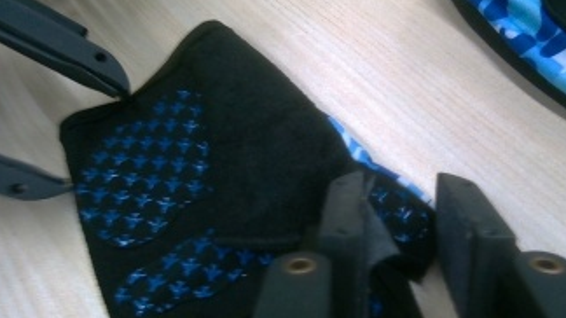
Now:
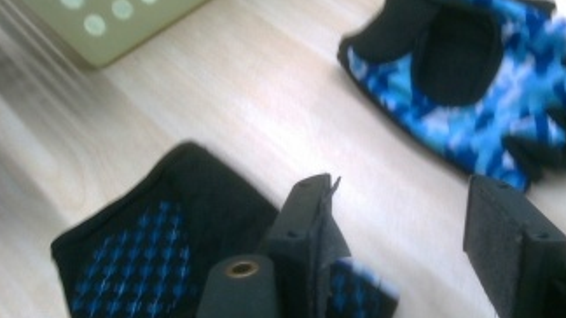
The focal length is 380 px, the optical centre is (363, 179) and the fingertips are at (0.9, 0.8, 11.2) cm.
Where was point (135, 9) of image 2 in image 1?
out of view
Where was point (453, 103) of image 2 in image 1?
out of view
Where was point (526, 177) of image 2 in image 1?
out of view
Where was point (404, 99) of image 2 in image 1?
[529, 26]
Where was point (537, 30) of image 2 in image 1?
out of view
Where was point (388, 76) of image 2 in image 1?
out of view
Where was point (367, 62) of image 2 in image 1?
out of view
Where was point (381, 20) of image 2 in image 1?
out of view
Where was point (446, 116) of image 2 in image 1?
out of view
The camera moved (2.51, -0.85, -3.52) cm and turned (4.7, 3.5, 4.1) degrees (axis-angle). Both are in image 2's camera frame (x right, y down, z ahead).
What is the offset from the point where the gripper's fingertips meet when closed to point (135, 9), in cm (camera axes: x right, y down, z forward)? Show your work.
Same point in image 1: out of view, so can't triangulate
Estimated depth ≈ 19.0 cm
Right of the camera = (x - centre x) × depth / focal length = (135 - 363) × 19.0 / 380 = -11.4 cm
Down from the camera = (y - centre y) × depth / focal length = (9 - 179) × 19.0 / 380 = -8.5 cm
From the fingertips = (right, down, depth) - fingertips = (-11.4, -8.5, 19.0) - (0.9, 0.8, 11.2) = (-12.3, -9.3, 7.8) cm
Would the fingertips close on that exact spot? no
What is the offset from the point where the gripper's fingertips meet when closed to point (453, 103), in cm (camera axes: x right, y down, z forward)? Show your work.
Same point in image 1: out of view, so can't triangulate
Estimated depth ≈ 16.6 cm
Right of the camera = (x - centre x) × depth / focal length = (453 - 363) × 16.6 / 380 = 3.9 cm
Down from the camera = (y - centre y) × depth / focal length = (103 - 179) × 16.6 / 380 = -3.3 cm
From the fingertips = (right, down, depth) - fingertips = (3.9, -3.3, 16.6) - (0.9, 0.8, 11.2) = (3.0, -4.1, 5.4) cm
Would the fingertips close on that exact spot? no
